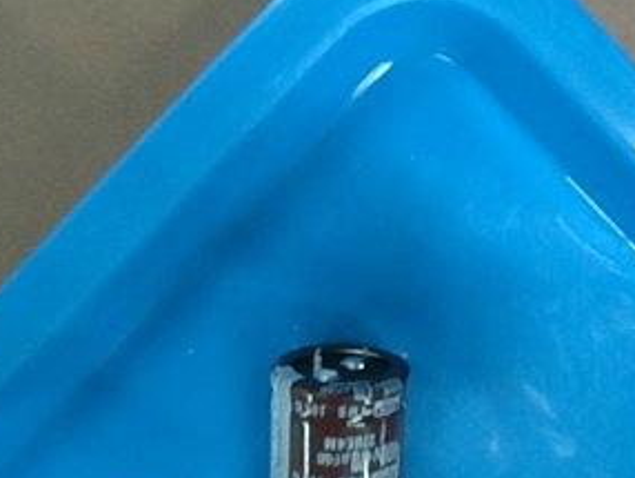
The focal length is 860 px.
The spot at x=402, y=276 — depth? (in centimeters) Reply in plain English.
The spot at x=402, y=276 appears at a camera distance of 20.1 centimeters.
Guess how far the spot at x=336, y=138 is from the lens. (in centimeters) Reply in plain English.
Relative to the camera, the spot at x=336, y=138 sits at a depth of 19.6 centimeters.
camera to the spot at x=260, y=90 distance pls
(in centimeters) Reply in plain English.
The camera sees the spot at x=260, y=90 at a depth of 16.6 centimeters.
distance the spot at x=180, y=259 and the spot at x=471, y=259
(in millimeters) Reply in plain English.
The segment joining the spot at x=180, y=259 and the spot at x=471, y=259 has a length of 66 millimeters.
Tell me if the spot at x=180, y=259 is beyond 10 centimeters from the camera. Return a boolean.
True
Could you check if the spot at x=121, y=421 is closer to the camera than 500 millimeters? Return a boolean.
True
